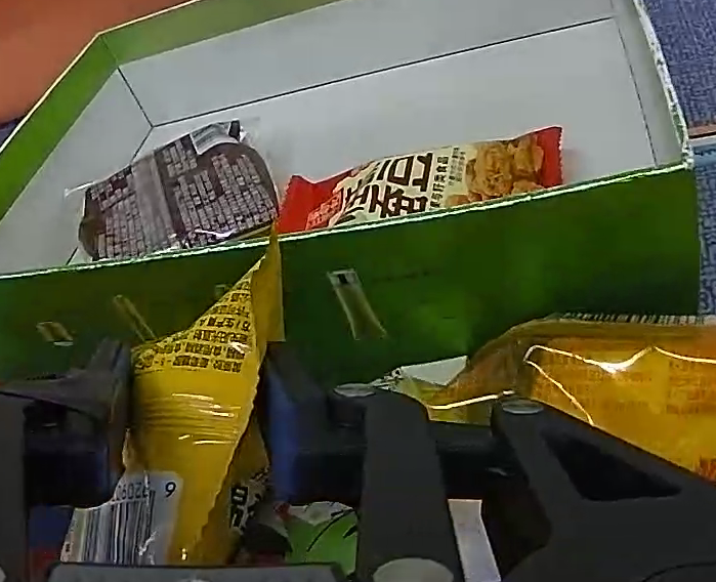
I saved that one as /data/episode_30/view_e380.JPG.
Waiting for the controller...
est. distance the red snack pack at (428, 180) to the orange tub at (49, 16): 32.9 centimeters
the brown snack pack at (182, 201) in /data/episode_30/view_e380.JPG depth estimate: 30.1 centimeters
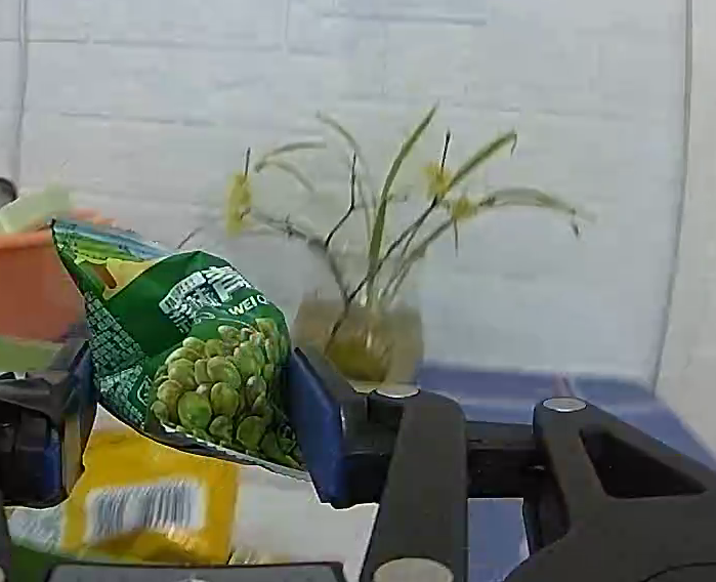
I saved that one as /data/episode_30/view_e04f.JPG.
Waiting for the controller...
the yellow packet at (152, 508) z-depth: 26.5 centimeters
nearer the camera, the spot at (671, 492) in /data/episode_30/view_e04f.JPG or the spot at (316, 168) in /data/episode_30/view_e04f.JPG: the spot at (671, 492) in /data/episode_30/view_e04f.JPG
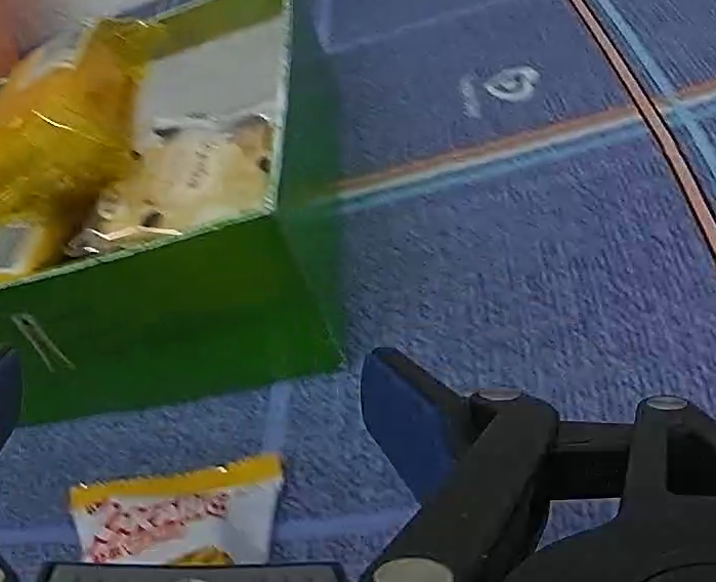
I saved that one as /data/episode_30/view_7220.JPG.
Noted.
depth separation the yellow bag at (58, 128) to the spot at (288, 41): 7.8 centimeters
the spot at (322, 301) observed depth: 24.3 centimeters
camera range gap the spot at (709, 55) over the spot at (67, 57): 6.8 centimeters
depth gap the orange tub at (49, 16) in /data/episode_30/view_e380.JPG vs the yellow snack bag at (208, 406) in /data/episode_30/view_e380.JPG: 33.2 centimeters
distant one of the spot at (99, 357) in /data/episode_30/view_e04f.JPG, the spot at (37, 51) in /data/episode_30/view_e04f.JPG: the spot at (37, 51) in /data/episode_30/view_e04f.JPG
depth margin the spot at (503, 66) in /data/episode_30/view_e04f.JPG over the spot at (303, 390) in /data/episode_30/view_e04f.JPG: 55.3 centimeters
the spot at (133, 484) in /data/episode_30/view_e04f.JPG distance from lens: 27.7 centimeters
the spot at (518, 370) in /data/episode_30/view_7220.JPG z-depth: 23.3 centimeters
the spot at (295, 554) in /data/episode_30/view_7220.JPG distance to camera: 20.9 centimeters
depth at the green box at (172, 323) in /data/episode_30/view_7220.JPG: 23.8 centimeters
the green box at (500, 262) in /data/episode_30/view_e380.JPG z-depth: 19.1 centimeters
